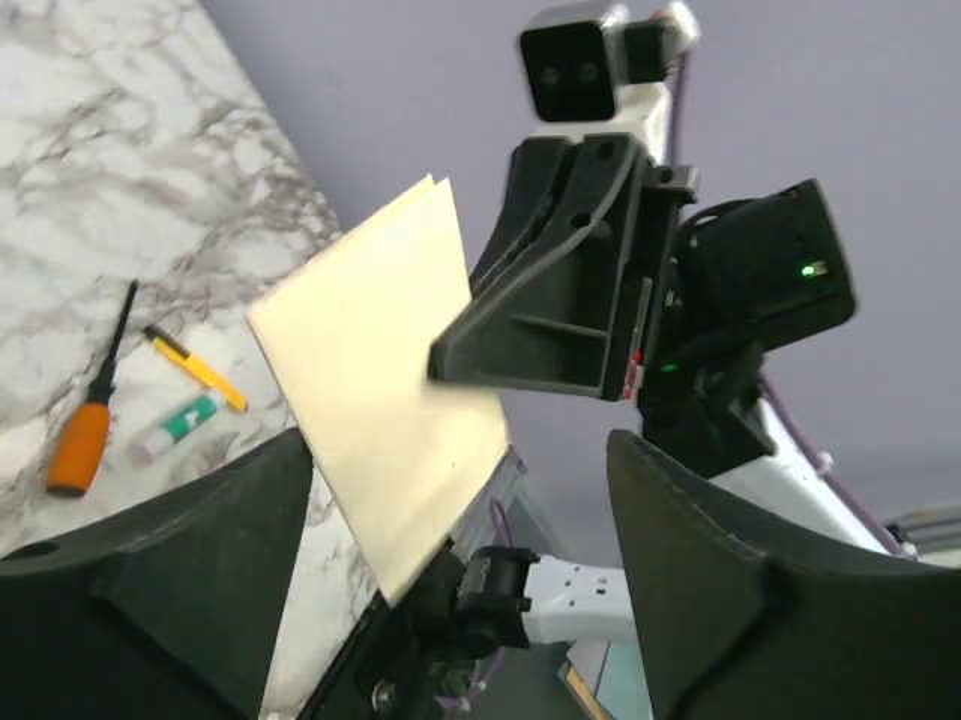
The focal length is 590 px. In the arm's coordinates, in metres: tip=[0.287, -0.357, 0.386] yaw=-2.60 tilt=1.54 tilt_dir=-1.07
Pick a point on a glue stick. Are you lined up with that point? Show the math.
Glue stick: at (161, 435)
Going straight down, the gripper lands at: (382, 472)
Gap right in the picture ~ 0.053 m, ignoring height (the point only appears left of the landing spot because of the viewpoint)
Gap up in the picture ~ 0.152 m
Picture right, in the arm's axes = (cos(yaw), sin(yaw)) = (cos(-2.60), sin(-2.60)) = (-0.857, -0.516)
Picture up, in the arm's axes = (-sin(yaw), cos(yaw)) = (0.516, -0.857)
Move = gap right * picture right + gap up * picture up = 0.053 * (-0.857, -0.516) + 0.152 * (0.516, -0.857) = (0.033, -0.158) m
Target = tip + move = (0.287, -0.357) + (0.033, -0.158) = (0.320, -0.515) m
Distance to move = sqrt(0.033**2 + (-0.158)**2) = 0.161 m
Lined up (within 0.02 m)? 0.161 >= 0.02, so no
